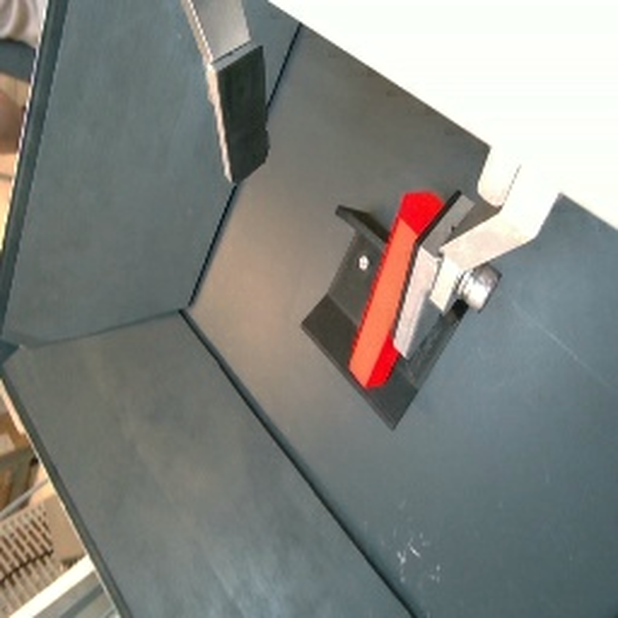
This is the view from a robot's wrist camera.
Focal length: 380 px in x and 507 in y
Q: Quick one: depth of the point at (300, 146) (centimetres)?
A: Approximately 41.0 cm.
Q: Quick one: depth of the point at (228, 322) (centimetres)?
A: Approximately 47.9 cm.
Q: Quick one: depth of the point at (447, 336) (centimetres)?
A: Approximately 34.2 cm.
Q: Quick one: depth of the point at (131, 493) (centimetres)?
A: Approximately 42.5 cm.
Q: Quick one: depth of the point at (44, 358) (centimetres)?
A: Approximately 48.8 cm.
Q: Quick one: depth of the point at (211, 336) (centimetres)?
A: Approximately 49.4 cm.
